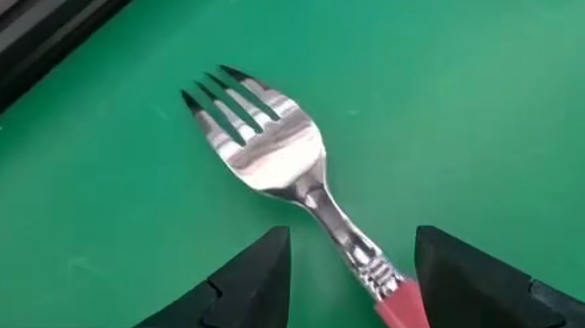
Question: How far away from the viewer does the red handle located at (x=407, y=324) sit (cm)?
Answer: Approximately 9.4 cm

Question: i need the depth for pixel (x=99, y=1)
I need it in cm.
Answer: Approximately 14.9 cm

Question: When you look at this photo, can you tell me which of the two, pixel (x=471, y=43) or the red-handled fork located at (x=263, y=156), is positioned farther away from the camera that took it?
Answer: Pixel (x=471, y=43)

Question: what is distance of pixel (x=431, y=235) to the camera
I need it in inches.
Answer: Approximately 3.8 in

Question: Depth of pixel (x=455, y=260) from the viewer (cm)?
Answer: Approximately 8.2 cm

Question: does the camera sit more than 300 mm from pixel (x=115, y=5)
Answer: No

